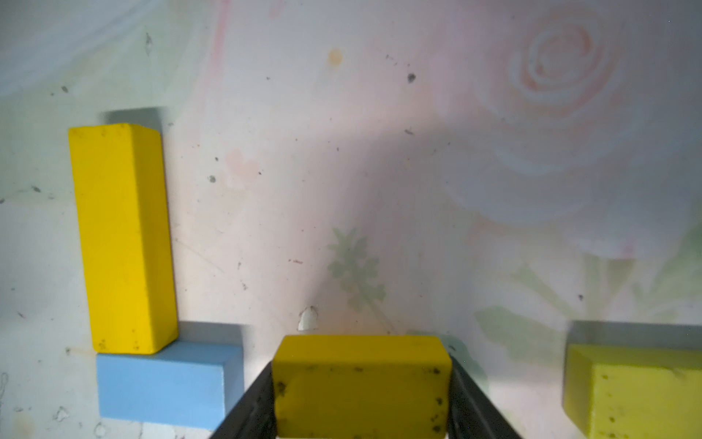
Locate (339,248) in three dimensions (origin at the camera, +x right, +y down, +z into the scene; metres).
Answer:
(-0.005, 0.010, 0.110)

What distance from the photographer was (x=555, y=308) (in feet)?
0.335

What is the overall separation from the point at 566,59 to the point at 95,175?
0.194 m

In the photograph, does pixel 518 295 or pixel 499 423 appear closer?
pixel 499 423

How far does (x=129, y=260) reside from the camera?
0.340ft

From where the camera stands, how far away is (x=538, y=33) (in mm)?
95

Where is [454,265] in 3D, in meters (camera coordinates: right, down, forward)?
(0.043, 0.016, 0.105)

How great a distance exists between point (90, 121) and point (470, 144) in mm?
175

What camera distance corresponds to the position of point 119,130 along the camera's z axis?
0.327 feet

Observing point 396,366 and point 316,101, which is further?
point 316,101

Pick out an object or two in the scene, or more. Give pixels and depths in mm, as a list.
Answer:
- short-looking yellow block [361,387]: 81 mm

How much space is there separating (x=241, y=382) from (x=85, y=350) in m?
0.089

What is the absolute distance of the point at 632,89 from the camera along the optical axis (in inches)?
3.67

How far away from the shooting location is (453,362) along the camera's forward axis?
0.292 ft

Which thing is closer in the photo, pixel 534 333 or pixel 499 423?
pixel 499 423

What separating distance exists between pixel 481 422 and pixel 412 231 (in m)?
0.062

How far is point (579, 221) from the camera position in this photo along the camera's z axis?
3.88 inches

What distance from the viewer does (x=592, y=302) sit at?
100mm
